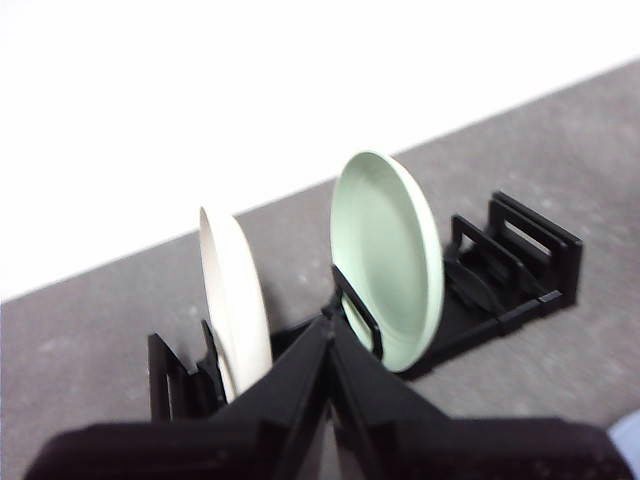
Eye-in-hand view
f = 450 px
Question: Please compute the straight-line distance between the point at <307, 147> and the point at <269, 283>. (in inches) Answer in JSON.
Answer: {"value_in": 10.5}

Question: Which is farther from the spot the photo was taken from, the point at <9, 40> or the point at <147, 251>? Answer in JSON.
Answer: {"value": "point at <147, 251>"}

Question: Can you tell how far the point at <67, 388> is from the camera? (in inches) Answer in JSON.
Answer: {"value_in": 20.4}

Question: What distance separates the point at <9, 40> from the point at <147, 251>? (in inches) Answer in JSON.
Answer: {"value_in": 13.0}

